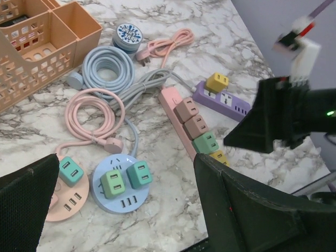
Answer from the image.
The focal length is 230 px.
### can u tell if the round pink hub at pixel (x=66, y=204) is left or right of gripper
Left

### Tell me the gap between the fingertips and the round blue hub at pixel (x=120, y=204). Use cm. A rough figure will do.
28 cm

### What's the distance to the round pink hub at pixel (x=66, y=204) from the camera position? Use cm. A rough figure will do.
38 cm

